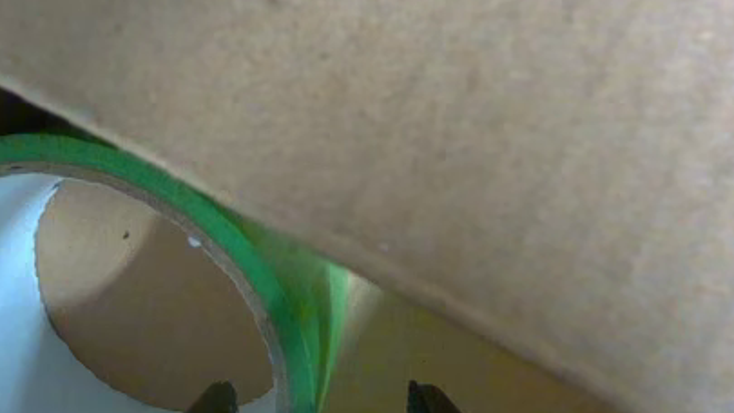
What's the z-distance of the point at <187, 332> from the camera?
15.3 centimetres
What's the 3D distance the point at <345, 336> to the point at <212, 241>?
7.1 centimetres
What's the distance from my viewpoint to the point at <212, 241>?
8.7 centimetres
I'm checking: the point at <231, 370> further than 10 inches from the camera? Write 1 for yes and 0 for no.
0
